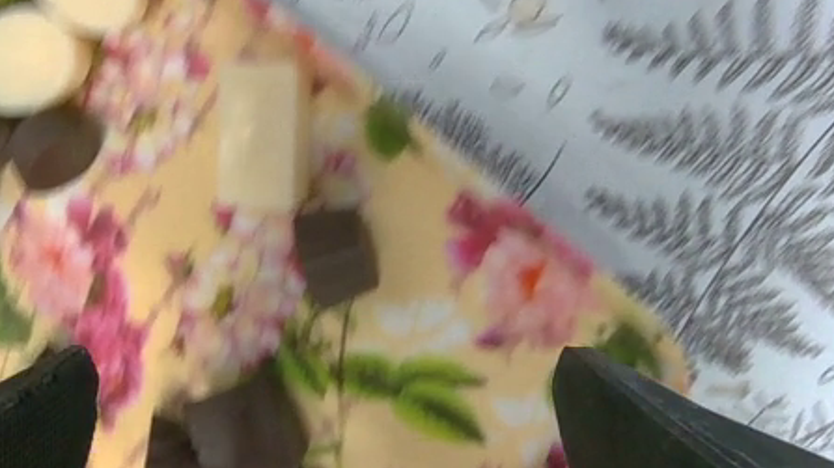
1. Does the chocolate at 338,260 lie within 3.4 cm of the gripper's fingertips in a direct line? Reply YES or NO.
NO
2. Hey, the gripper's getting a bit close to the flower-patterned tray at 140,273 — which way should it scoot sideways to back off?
right
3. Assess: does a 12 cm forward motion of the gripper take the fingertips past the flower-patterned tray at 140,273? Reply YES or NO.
YES
